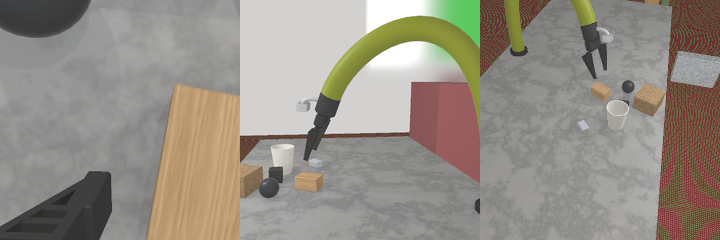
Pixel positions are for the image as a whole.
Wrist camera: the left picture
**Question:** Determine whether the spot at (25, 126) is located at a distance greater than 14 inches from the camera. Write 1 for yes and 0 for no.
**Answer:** 0

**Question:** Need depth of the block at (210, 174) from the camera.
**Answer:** About 8.2 inches

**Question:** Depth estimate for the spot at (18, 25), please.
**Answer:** About 8.8 inches

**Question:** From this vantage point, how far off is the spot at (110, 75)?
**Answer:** About 10.2 inches

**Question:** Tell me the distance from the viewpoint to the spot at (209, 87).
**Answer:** About 10.0 inches

